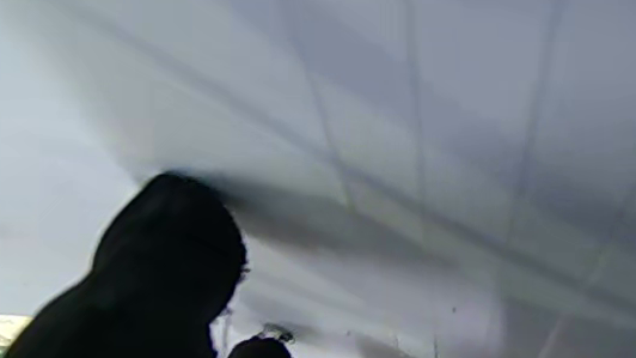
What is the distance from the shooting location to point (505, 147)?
0.086 meters

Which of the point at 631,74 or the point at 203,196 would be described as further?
the point at 203,196

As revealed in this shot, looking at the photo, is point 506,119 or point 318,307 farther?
point 318,307

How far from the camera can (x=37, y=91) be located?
0.114 meters

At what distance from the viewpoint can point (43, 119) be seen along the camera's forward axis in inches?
4.75

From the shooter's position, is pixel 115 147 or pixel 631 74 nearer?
pixel 631 74

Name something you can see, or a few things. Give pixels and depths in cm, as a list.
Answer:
- envelope (462,72): 7.9 cm

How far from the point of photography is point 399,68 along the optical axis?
3.22 inches

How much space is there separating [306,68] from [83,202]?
7.5 cm

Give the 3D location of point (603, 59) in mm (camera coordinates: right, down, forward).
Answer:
(32, -13, 70)

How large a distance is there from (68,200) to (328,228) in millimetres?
58

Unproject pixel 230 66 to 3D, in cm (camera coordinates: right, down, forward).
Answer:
(-1.1, -1.5, 9.3)

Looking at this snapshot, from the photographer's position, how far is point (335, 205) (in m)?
0.113

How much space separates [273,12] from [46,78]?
0.045 metres

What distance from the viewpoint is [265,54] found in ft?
0.290

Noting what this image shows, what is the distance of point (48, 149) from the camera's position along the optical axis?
0.130 meters

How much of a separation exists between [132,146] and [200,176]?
0.47 inches

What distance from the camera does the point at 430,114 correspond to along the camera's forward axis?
8.6 cm
